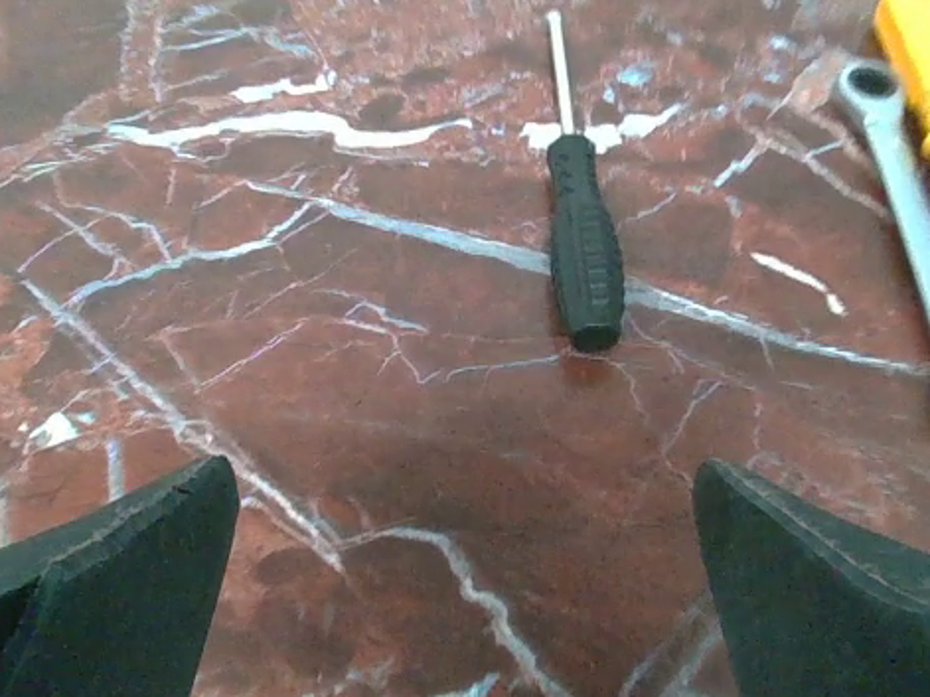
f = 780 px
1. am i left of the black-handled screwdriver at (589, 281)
yes
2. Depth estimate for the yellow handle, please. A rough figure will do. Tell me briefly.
I'd say 26 centimetres.
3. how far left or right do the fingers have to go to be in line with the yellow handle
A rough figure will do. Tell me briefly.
Maybe 16 centimetres right.
